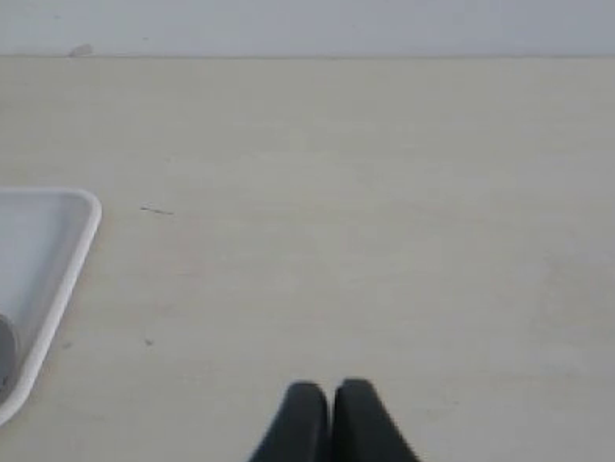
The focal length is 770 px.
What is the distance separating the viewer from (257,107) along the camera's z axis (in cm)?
59.4

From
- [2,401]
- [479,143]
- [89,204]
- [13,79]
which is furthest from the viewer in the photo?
[13,79]

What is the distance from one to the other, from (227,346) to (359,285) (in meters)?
0.08

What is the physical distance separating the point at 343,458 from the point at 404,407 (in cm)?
25.6

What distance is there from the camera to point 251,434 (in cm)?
33.4

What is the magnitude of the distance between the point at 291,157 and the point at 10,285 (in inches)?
7.83

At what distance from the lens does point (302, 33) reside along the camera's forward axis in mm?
654

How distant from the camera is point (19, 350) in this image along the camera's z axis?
378 mm

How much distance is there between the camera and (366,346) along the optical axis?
375 millimetres

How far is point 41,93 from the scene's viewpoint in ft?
2.05

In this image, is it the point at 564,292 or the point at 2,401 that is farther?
the point at 564,292

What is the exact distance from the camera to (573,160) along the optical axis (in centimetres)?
51.2

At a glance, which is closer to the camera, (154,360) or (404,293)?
(154,360)

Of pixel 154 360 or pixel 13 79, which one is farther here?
pixel 13 79

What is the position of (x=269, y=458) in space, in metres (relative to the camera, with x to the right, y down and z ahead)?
(-0.004, 0.027, 0.091)

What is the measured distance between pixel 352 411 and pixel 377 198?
0.38 meters

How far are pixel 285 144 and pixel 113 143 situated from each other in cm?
12.2

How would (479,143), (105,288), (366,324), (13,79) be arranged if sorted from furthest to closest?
(13,79)
(479,143)
(105,288)
(366,324)

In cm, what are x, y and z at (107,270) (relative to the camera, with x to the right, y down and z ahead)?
(-11.1, 2.2, 43.3)

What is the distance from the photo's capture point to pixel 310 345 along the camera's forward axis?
37.7 cm

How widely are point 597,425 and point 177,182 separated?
0.974 ft

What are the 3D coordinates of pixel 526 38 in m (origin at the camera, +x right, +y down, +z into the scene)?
(0.183, -0.161, 0.641)

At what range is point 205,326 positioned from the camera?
392 millimetres
